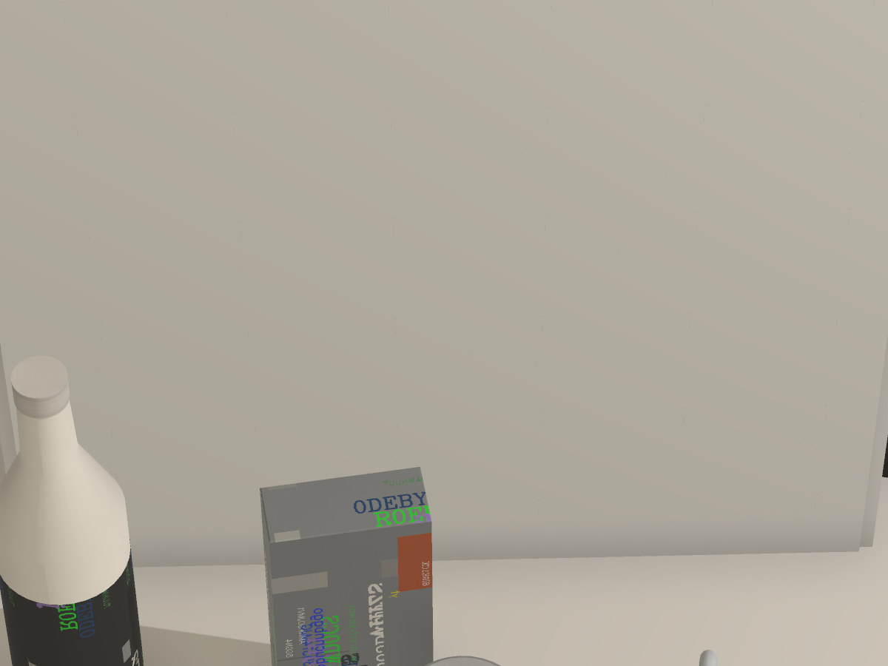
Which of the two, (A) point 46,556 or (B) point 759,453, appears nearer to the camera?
(A) point 46,556

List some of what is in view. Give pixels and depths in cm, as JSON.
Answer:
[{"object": "bottle", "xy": [63, 538], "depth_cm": 198.1}]

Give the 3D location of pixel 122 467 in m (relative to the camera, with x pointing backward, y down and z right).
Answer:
(-2.148, 0.080, -0.191)

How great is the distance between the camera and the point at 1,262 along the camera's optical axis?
2.01 meters

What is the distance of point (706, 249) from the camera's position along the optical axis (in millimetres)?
2016

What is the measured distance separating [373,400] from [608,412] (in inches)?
5.45

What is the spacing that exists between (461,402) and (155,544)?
0.23 metres

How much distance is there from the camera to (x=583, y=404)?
2114 millimetres

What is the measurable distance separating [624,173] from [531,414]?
208 millimetres

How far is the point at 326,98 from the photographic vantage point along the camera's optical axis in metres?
1.92

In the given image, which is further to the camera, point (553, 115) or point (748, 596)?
point (748, 596)

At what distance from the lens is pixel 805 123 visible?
6.374 feet

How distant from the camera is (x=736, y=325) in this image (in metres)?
2.06

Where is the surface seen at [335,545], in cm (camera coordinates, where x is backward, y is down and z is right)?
(-200.5, 11.8, -6.0)

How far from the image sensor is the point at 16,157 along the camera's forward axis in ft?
6.39

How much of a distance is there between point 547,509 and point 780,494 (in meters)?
0.14

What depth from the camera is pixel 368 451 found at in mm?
2142

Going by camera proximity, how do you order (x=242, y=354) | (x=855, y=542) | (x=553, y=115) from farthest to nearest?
(x=855, y=542) > (x=242, y=354) > (x=553, y=115)
